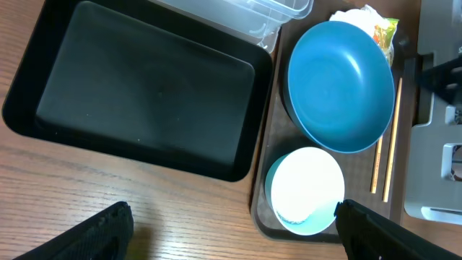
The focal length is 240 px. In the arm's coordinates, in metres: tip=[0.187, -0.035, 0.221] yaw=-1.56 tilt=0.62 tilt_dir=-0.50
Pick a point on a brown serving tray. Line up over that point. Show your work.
Brown serving tray: pixel (284, 139)
Spot straight below the gripper: (174, 168)
Gap right in the image ≈ 0.167 m
Gap up in the image ≈ 0.040 m
Image right, in the arm's axes = (cos(yaw), sin(yaw)) = (cos(-1.56), sin(-1.56)) = (0.011, -1.000)
Image up, in the arm's axes = (-sin(yaw), cos(yaw)) = (1.000, 0.011)
Move = gap right × image right + gap up × image up = 0.167 × (0.011, -1.000) + 0.040 × (1.000, 0.011) = (0.042, -0.167) m
Goal = tip + move = (0.187, -0.035) + (0.042, -0.167) = (0.229, -0.202) m
Distance to move = √(0.042² + (-0.167)²) = 0.172 m
Lined up before moving (within 0.02 m)? 0.172 ≥ 0.02, so no
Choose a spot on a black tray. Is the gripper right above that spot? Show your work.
Black tray: pixel (138, 85)
Spot straight below the gripper: (174, 168)
Gap right in the image ≈ -0.047 m
Gap up in the image ≈ 0.106 m
Image right, in the arm's axes = (cos(yaw), sin(yaw)) = (cos(-1.56), sin(-1.56)) = (0.011, -1.000)
Image up, in the arm's axes = (-sin(yaw), cos(yaw)) = (1.000, 0.011)
Move = gap right × image right + gap up × image up = -0.047 × (0.011, -1.000) + 0.106 × (1.000, 0.011) = (0.105, 0.048) m
Goal = tip + move = (0.187, -0.035) + (0.105, 0.048) = (0.292, 0.013) m
Distance to move = √(0.105² + 0.048²) = 0.115 m
Lined up (within 0.02 m)? 0.115 ≥ 0.02, so no
